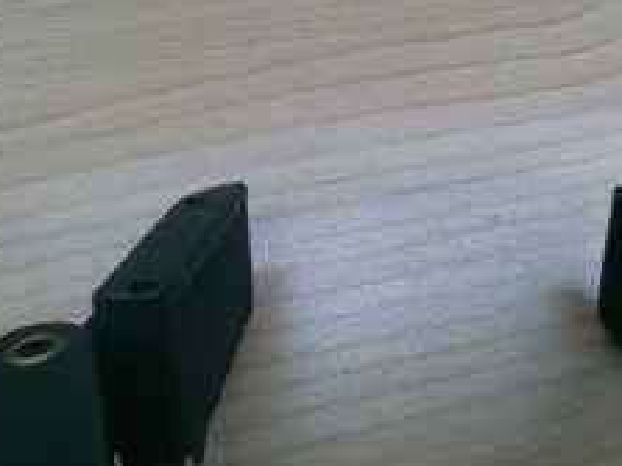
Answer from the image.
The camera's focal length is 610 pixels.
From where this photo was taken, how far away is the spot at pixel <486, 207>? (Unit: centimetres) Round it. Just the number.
11
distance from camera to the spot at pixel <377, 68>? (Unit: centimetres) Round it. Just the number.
13
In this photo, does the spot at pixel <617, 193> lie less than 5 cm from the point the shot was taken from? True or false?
False
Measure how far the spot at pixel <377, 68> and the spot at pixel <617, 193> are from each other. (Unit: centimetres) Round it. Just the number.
6
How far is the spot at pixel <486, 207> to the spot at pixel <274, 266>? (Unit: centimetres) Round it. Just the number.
4
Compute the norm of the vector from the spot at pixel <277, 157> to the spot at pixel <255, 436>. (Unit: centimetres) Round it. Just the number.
5
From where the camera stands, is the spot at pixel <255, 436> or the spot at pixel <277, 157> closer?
spot at pixel <255, 436>
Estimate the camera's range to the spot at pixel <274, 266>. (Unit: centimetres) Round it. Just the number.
11
